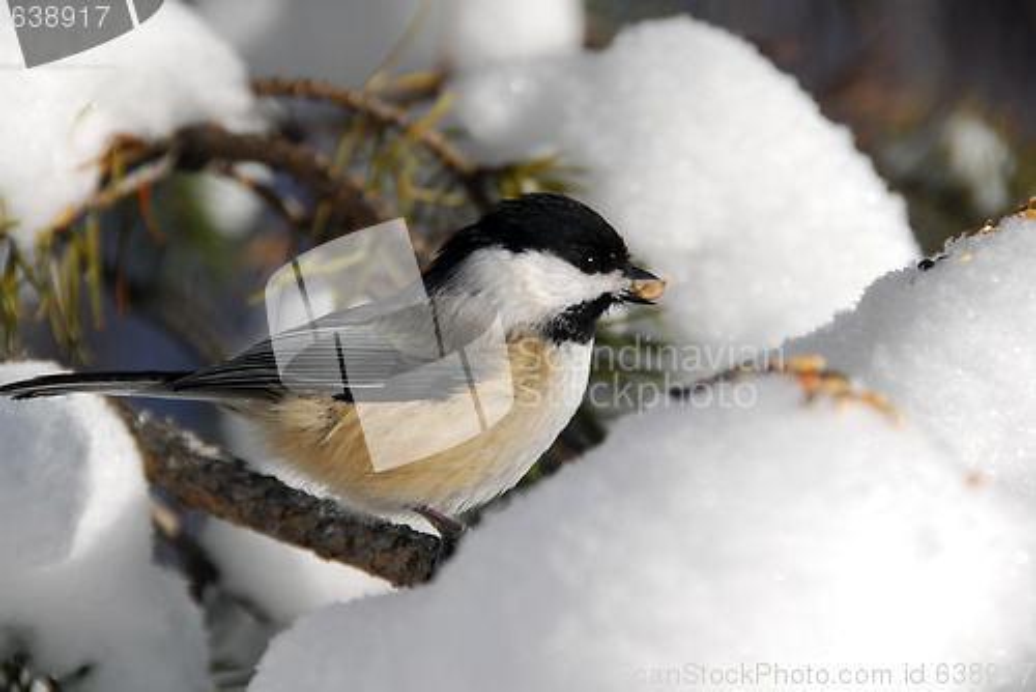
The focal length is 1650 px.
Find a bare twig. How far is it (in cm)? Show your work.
Pixel: (278, 504)
Endpoints: (117, 405), (432, 574)
Size in the image = sqrt((432 - 117)^2 + (574 - 405)^2) = 357 px
Actual size ≈ 6.8 cm
Depth = focal length * actual size / size in the image = 1650 * 6.8 / 357 = 31.4 cm
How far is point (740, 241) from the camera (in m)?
0.350
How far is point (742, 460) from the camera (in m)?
0.215
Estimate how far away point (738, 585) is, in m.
0.212
